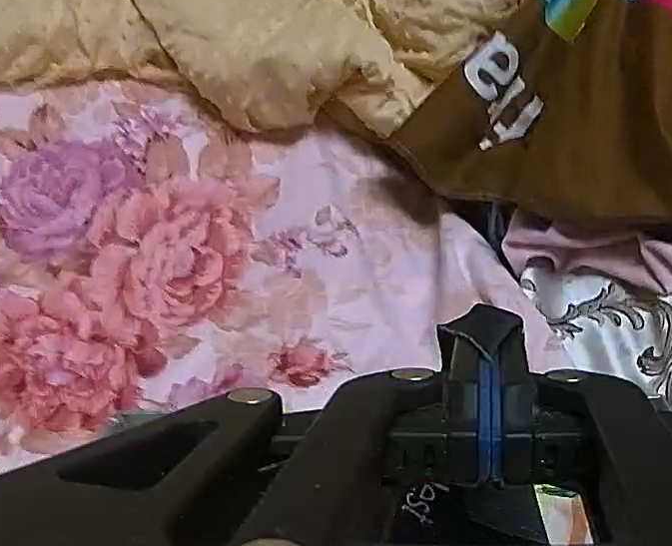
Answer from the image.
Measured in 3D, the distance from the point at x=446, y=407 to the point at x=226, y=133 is 0.595 m.
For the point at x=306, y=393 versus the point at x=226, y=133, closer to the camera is the point at x=306, y=393.
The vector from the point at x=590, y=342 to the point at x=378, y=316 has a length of 0.161 m.
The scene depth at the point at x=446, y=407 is 0.113 m.
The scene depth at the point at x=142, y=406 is 0.516 m.
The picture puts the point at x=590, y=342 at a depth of 0.536 m.
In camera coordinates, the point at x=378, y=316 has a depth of 0.574 m.
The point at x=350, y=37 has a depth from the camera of 0.655 m.
